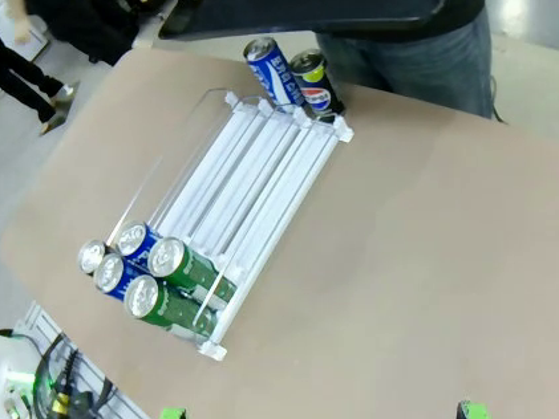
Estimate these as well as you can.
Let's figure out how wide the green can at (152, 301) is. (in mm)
45

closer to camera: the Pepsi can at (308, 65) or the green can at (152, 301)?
green can

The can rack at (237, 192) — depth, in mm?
721

